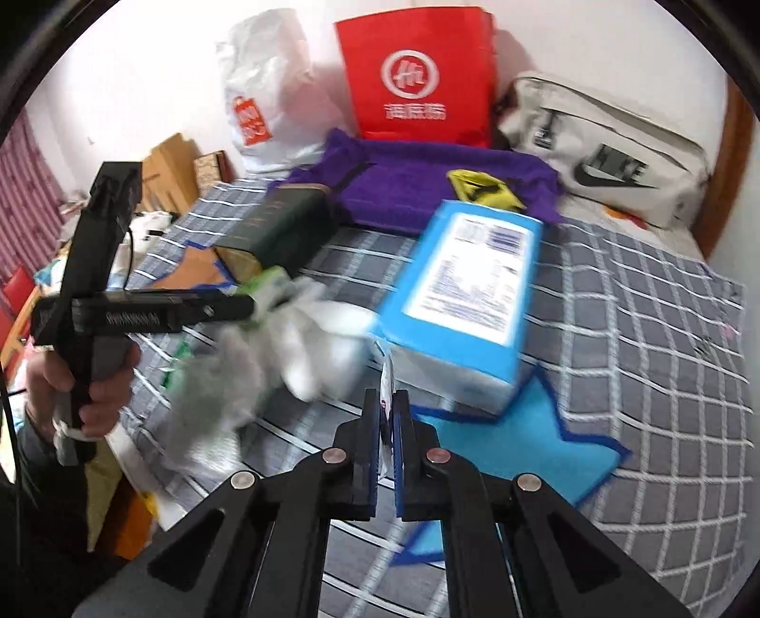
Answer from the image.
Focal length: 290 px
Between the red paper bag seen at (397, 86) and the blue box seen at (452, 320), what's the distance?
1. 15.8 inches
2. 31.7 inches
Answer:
1
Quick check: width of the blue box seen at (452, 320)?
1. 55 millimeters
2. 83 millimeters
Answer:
2
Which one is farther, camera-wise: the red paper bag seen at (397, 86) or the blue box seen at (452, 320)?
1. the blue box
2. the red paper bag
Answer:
2
